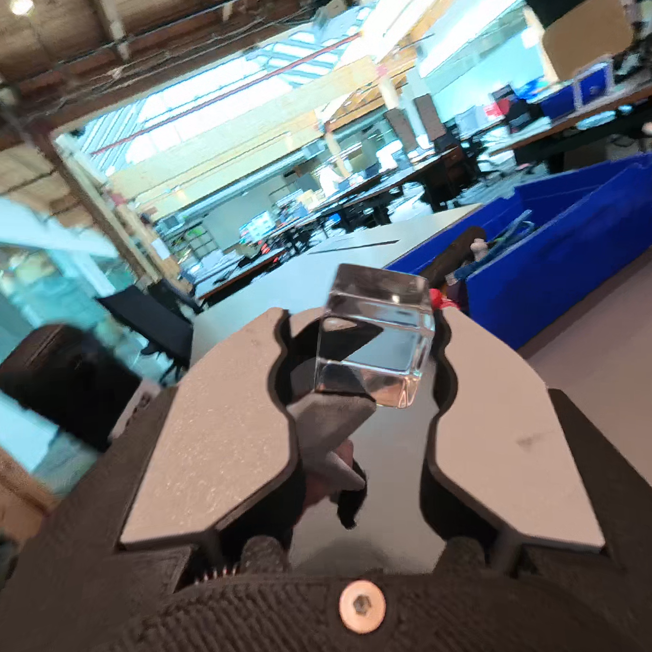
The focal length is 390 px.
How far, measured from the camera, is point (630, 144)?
2111 mm

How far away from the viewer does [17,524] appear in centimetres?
67.8

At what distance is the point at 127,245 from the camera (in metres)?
4.981

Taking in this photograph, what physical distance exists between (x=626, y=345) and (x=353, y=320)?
31.1 cm

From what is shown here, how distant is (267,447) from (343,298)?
69 millimetres

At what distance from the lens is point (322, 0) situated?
15.571ft

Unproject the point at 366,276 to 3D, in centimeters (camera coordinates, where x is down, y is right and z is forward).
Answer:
(-1.9, 1.7, 14.6)

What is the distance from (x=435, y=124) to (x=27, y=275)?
17.358 ft

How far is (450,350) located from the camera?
10.2cm

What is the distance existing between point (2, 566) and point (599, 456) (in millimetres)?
432

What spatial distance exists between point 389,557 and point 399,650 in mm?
250

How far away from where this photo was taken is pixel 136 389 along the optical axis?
0.229 meters

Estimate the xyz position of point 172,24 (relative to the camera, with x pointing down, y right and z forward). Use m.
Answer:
(-3.017, -1.496, 4.164)

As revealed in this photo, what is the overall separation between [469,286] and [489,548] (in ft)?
1.036

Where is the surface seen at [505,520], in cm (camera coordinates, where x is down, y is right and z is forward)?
(3.2, 3.0, 6.1)

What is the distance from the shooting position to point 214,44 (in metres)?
4.789

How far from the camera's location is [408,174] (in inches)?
127.45

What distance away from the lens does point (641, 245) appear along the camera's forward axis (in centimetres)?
41.9
